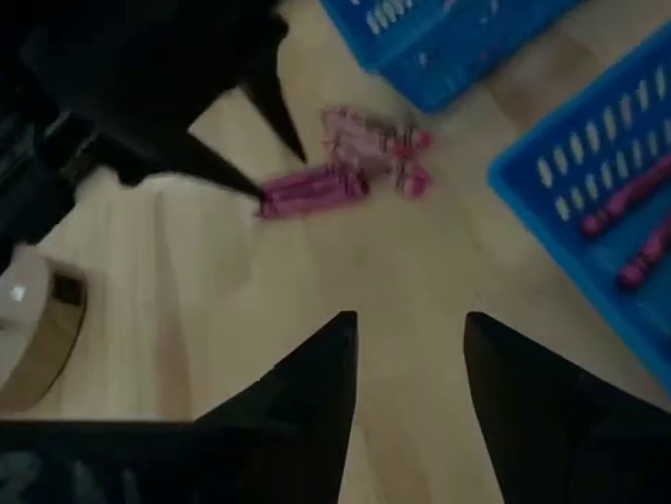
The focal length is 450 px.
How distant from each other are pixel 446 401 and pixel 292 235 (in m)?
0.146

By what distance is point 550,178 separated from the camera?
0.171 meters

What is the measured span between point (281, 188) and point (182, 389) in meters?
0.145

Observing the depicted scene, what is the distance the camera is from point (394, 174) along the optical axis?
0.253 metres

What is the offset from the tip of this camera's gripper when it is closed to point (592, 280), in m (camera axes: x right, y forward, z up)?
(0.055, 0.018, 0.012)

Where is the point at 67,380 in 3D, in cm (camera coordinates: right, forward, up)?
(-21.6, 38.3, -10.4)

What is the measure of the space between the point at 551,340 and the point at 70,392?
36.3 cm

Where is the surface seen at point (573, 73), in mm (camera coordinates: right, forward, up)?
(120, 218, 90)

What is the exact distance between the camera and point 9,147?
195 mm

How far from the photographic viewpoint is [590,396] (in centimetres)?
6.2

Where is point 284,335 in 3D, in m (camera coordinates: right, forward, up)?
(-0.029, 0.264, -0.048)

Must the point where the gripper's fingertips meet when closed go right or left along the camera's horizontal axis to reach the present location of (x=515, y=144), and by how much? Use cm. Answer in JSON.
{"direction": "right", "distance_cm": 4.4}

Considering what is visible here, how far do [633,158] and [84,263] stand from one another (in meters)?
0.454

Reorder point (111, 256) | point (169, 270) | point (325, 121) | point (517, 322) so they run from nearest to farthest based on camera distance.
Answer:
point (517, 322) < point (325, 121) < point (169, 270) < point (111, 256)

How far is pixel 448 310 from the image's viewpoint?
8.27 inches

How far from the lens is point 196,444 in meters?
0.035

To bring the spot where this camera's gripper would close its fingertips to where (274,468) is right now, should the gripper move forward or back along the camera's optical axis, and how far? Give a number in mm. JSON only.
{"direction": "back", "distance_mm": 67}

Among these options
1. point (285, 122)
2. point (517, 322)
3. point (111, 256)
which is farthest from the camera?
point (111, 256)

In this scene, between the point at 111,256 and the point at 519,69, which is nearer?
the point at 519,69

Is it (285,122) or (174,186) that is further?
(174,186)

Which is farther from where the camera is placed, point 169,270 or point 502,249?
point 169,270

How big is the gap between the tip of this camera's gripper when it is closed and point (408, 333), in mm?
112

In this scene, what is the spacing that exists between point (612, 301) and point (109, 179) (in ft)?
1.616

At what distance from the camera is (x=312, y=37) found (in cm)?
37.2

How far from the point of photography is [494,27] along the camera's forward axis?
22.5 cm

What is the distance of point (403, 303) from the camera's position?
22.6cm

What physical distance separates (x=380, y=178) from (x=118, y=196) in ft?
1.018
